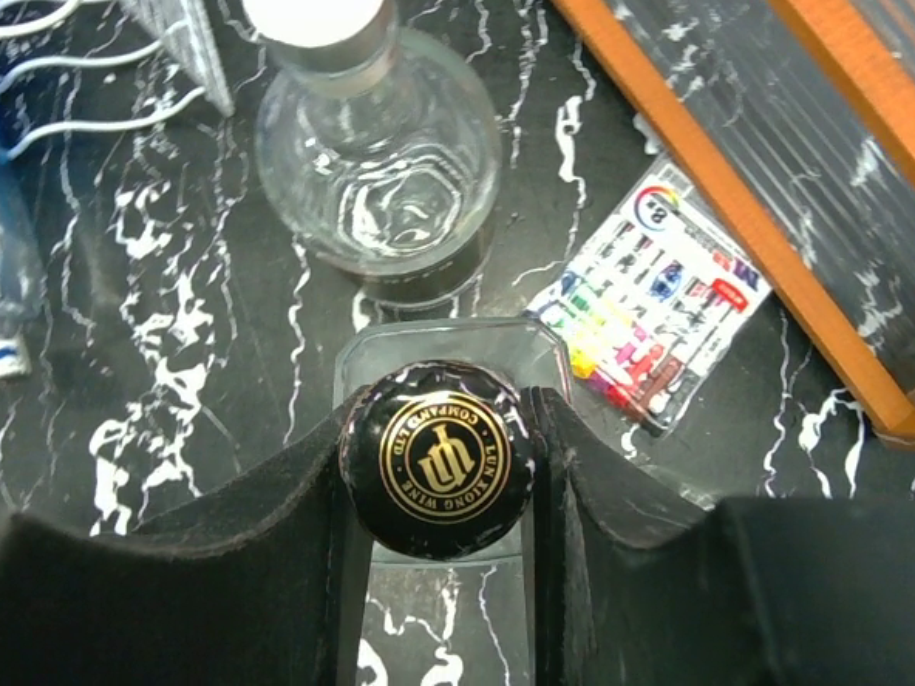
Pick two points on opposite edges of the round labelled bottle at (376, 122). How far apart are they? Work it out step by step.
True size ≈ 8.7 cm
Endpoints: (255, 133), (493, 113)
Apparent size = √((493 - 255)² + (133 - 113)²) = 239 px
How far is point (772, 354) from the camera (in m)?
0.378
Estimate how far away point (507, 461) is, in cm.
11.0
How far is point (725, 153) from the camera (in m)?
0.384
